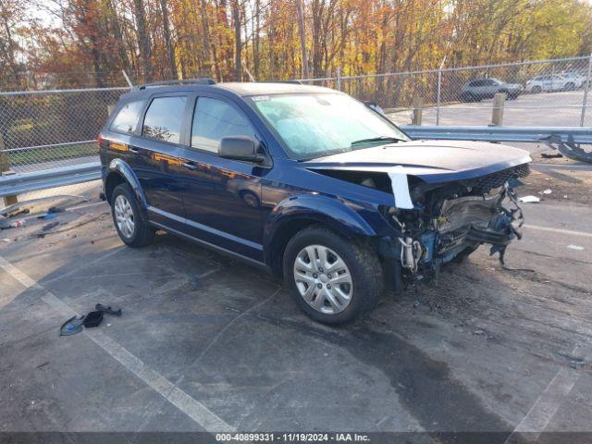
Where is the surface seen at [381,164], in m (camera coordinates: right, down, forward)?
(0.62, -0.42, 3.30)

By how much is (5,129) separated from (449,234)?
13.2 m

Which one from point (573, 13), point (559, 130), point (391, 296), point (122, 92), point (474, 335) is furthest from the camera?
point (573, 13)

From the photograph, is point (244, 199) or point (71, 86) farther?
point (71, 86)

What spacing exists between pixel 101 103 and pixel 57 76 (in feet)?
17.0

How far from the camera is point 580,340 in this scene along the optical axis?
10.8ft

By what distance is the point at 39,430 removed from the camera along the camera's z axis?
106 inches

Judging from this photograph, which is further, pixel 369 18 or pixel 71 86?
pixel 369 18

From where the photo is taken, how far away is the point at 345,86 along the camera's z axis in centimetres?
1659

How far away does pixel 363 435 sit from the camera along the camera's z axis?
8.32 feet

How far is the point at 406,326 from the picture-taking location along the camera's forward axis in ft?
11.8

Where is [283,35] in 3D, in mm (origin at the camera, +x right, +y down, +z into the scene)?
(-773, -11543, 28406)

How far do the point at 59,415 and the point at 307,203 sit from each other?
2.12 meters

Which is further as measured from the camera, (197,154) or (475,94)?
(475,94)

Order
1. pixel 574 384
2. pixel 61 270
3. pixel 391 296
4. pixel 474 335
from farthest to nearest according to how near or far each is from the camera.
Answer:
pixel 61 270 → pixel 391 296 → pixel 474 335 → pixel 574 384

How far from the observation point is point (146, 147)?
5.01 metres

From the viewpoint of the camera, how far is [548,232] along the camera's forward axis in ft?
18.2

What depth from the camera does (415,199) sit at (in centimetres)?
323

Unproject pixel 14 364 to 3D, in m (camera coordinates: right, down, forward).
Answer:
(-2.06, 1.05, 3.36)

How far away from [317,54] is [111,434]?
28.8 meters

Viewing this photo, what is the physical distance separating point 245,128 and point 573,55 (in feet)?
167

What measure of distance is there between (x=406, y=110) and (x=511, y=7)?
2400 cm

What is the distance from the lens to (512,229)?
4.04 m
